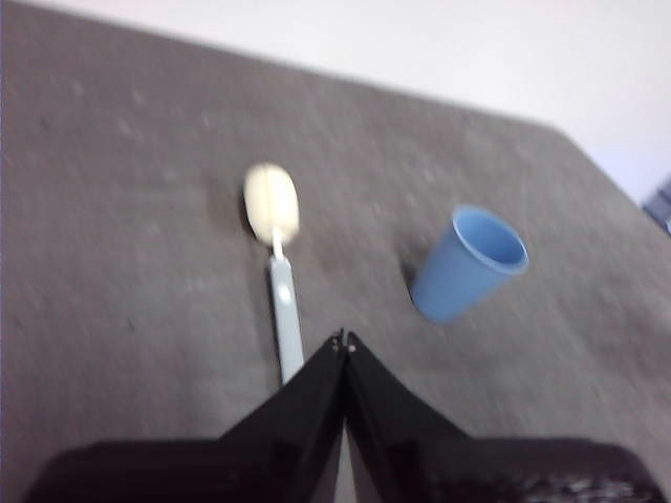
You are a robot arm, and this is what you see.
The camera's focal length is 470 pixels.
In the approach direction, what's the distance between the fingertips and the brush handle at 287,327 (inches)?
9.3 inches.
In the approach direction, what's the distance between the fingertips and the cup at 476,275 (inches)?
11.2 inches.
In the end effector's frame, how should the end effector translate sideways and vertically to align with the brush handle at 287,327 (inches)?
Left by 1.8 inches, down by 5.0 inches.
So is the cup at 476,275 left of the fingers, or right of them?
Right.
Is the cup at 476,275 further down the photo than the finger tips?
No.
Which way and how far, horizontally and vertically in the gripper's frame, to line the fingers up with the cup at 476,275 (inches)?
Right by 4.8 inches, down by 3.9 inches.
